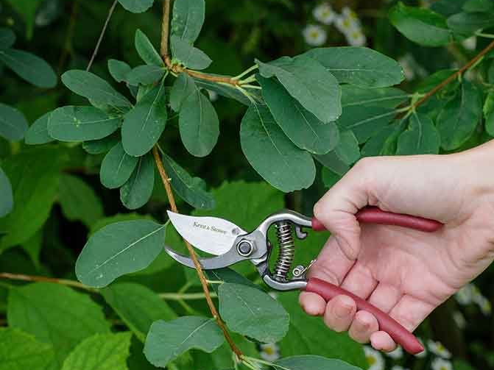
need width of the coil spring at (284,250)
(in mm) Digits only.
11
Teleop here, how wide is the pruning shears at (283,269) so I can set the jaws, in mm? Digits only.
54
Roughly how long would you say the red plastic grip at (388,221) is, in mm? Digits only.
90
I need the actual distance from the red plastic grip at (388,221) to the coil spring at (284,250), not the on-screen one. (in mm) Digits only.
75
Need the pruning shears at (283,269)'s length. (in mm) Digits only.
185
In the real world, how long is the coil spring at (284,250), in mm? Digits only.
41
